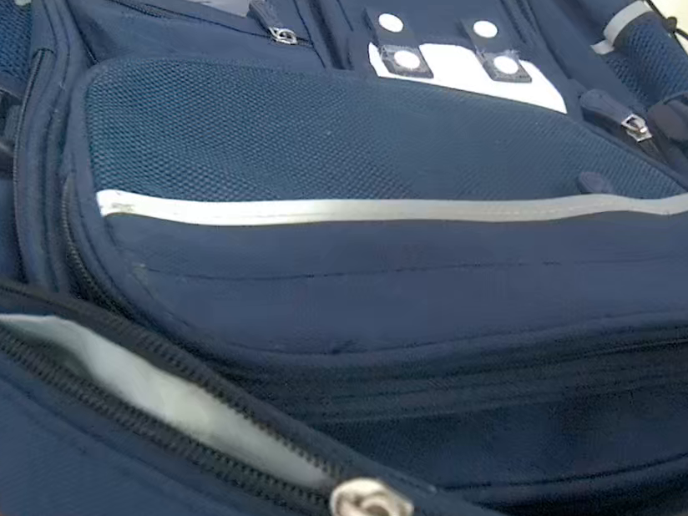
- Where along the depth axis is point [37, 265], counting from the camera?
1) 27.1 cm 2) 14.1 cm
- 2)
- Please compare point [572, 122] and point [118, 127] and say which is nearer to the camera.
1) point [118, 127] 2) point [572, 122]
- 1)
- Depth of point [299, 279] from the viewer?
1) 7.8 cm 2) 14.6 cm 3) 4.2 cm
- 2)
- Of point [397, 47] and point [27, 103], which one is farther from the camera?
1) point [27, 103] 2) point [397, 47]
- 2)
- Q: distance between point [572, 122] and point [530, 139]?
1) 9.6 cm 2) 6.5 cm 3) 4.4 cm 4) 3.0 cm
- 4)
